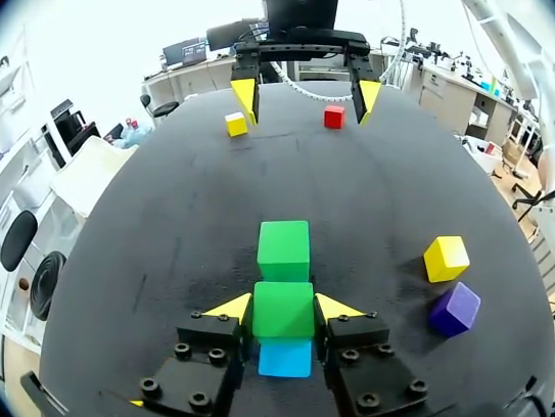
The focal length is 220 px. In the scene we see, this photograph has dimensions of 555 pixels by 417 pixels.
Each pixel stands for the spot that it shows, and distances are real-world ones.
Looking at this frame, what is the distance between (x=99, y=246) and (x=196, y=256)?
16.3cm

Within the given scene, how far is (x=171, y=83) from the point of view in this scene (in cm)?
234.8

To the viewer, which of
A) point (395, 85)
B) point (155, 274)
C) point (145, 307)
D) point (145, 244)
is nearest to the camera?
point (145, 307)

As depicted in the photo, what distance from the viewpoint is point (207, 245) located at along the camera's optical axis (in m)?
0.205

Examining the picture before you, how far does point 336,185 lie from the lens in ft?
0.808

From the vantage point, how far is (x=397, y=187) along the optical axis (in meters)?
0.236

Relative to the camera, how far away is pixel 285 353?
107 millimetres

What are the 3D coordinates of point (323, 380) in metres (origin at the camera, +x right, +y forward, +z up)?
(0.032, 0.114, -0.121)

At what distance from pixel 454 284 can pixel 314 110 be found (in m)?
0.389

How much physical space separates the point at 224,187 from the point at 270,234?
150mm

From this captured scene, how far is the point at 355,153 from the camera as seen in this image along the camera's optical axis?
290 millimetres

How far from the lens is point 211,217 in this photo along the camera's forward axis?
0.230 metres

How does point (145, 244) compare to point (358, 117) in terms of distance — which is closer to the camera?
point (358, 117)

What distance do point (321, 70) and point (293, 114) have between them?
2.363 meters

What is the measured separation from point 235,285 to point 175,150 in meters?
0.290

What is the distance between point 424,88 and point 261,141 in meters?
2.034

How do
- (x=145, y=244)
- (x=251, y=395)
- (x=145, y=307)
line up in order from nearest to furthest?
(x=251, y=395)
(x=145, y=307)
(x=145, y=244)

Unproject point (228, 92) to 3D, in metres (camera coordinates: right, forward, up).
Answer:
(-0.150, 0.577, 0.354)

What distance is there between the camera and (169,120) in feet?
1.590

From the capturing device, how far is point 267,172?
274mm

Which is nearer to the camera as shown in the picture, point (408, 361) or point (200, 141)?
point (408, 361)

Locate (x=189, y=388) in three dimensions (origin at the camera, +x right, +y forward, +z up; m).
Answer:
(-0.027, 0.043, -0.054)

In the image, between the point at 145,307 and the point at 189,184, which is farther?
the point at 189,184
